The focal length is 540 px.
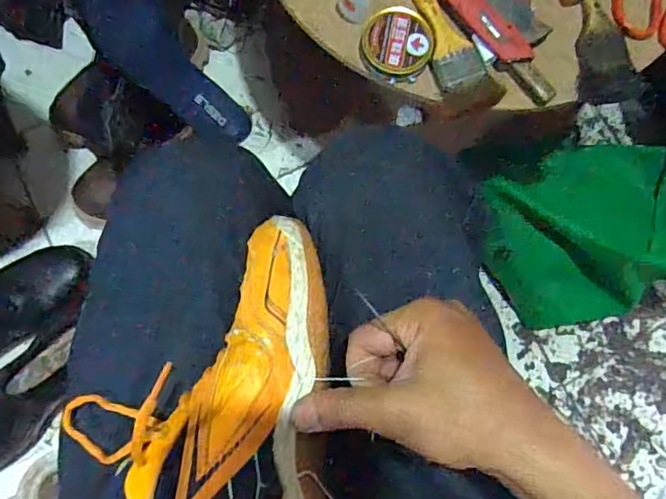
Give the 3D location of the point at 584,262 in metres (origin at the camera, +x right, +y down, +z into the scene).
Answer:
(0.391, 0.020, 0.825)

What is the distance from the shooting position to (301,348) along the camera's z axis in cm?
31.2

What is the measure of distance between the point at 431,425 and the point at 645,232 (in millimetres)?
722

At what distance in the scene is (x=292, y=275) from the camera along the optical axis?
330mm

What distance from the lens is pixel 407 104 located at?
0.54 m

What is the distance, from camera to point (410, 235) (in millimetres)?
566

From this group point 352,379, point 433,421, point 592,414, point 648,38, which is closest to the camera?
point 433,421

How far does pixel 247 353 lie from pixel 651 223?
756 mm

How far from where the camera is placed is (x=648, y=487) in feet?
2.60

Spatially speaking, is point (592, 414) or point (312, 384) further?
point (592, 414)

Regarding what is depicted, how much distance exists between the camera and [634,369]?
0.82 meters

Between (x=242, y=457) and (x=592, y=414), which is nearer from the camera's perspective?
(x=242, y=457)

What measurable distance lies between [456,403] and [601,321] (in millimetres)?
661

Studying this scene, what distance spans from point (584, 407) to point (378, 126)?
1.834 ft

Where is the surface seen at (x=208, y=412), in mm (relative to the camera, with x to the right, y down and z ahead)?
(-68, 89, 297)

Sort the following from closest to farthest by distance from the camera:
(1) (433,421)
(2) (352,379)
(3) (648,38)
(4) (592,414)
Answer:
(1) (433,421) → (2) (352,379) → (3) (648,38) → (4) (592,414)

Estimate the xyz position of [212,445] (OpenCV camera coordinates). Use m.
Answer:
(-0.063, 0.103, 0.286)

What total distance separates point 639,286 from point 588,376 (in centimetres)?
16.1

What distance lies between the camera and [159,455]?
0.955 feet

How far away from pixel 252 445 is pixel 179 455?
0.04 m

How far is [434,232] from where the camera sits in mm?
575

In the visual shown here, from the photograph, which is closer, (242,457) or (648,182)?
(242,457)

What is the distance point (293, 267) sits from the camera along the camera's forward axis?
33.3cm
